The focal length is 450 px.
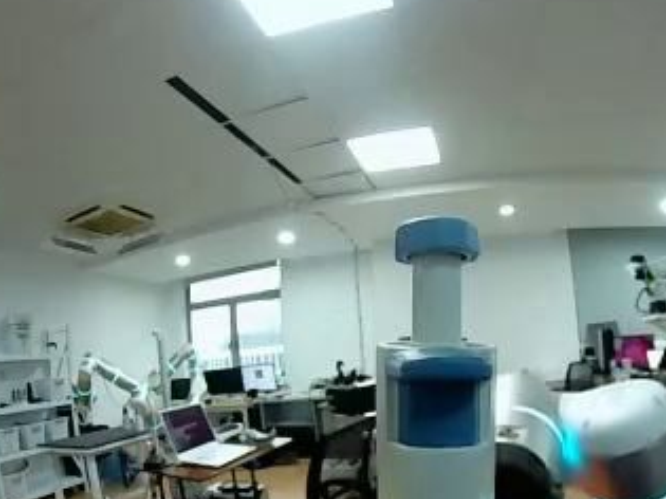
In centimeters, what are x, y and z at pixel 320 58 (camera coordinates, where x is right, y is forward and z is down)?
(-10.9, 219.5, -100.1)

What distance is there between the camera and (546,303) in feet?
16.025

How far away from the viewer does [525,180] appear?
11.901 ft

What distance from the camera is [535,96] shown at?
247.5 cm

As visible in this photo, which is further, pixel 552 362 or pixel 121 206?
pixel 552 362

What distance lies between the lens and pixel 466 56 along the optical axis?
2166 mm

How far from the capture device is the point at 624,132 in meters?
2.717

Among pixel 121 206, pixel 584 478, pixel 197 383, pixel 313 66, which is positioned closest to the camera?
pixel 584 478

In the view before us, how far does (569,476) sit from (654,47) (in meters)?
2.429

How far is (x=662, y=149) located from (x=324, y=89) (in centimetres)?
261.0

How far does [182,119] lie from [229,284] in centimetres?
384.1

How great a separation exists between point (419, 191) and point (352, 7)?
2.350 meters

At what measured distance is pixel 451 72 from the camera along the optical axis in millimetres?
2329

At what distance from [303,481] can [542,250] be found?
3.808 meters

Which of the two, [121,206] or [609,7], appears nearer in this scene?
[609,7]

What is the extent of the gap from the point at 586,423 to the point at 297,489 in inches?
149.74

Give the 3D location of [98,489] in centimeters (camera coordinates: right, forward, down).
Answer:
(-165.0, 237.6, 141.1)

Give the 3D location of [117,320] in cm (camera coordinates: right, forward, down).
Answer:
(-278.8, 524.7, 72.3)

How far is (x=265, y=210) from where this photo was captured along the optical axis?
14.034ft

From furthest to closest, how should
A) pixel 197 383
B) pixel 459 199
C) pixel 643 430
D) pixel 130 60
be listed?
1. pixel 459 199
2. pixel 197 383
3. pixel 130 60
4. pixel 643 430

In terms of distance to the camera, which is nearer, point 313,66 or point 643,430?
point 643,430

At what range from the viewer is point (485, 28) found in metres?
1.932

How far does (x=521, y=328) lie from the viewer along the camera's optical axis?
192.19 inches
